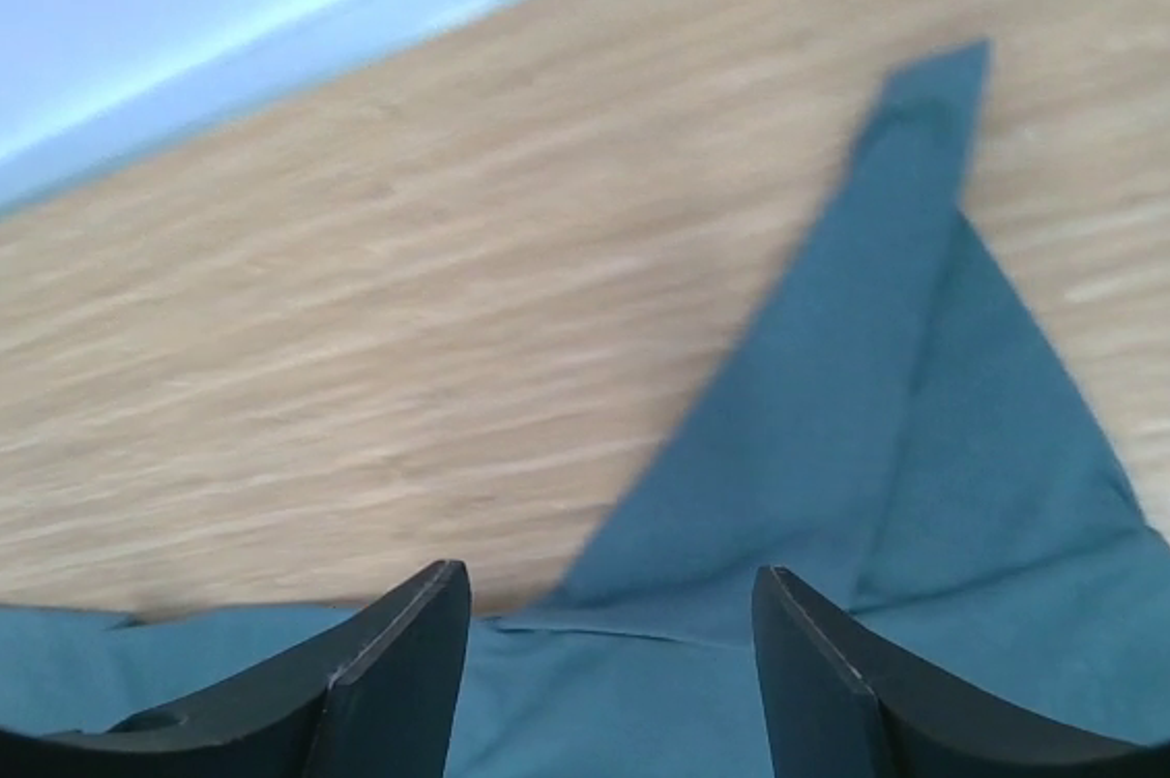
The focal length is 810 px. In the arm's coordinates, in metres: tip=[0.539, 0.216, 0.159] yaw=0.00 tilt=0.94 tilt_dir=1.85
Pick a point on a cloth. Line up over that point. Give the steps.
Cloth: pixel (895, 441)
Where the gripper would land: (752, 552)
Gap right in the image ≈ 0.046 m
Gap up in the image ≈ 0.037 m
Image right, in the arm's axes = (cos(yaw), sin(yaw)) = (cos(0.00), sin(0.00)) = (1.000, 0.000)
Image up, in the arm's axes = (-sin(yaw), cos(yaw)) = (0.000, 1.000)
Move = gap right × image right + gap up × image up = 0.046 × (1.000, 0.000) + 0.037 × (0.000, 1.000) = (0.046, 0.037) m
Target = tip + move = (0.539, 0.216) + (0.046, 0.037) = (0.585, 0.253) m
Distance to move = √(0.046² + 0.037²) = 0.059 m
Lined up before moving (within 0.02 m)? 0.059 ≥ 0.02, so no
